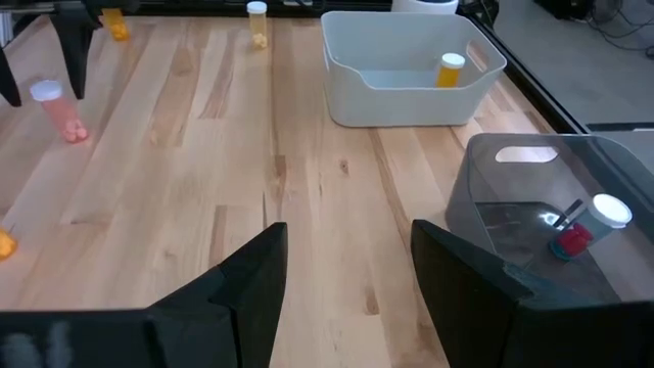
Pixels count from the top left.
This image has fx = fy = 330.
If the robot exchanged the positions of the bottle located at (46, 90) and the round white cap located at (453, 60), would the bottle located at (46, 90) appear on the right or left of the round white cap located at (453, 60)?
right
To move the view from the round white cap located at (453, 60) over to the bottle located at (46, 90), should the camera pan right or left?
left
